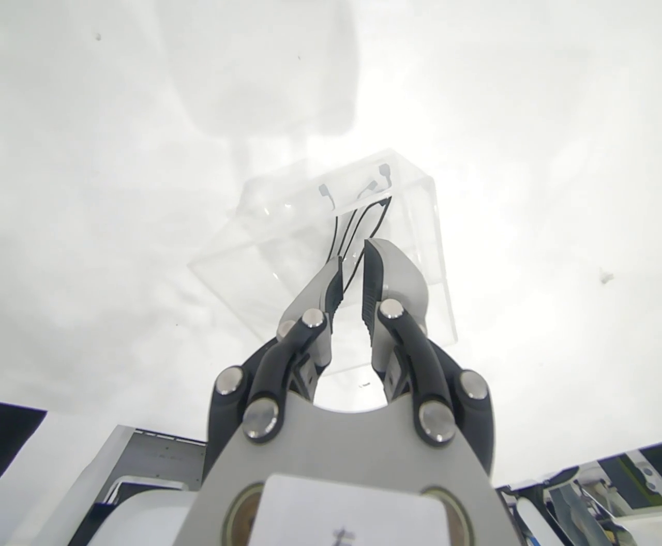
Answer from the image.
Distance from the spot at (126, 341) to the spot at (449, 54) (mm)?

It's about 253 mm.

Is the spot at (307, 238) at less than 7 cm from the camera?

no

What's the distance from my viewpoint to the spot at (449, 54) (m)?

I'd say 0.088 m.

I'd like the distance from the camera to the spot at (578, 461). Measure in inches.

Around 16.1 in.

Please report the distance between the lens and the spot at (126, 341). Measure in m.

0.165 m or so.

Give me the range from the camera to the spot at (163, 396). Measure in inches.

About 8.2 in.

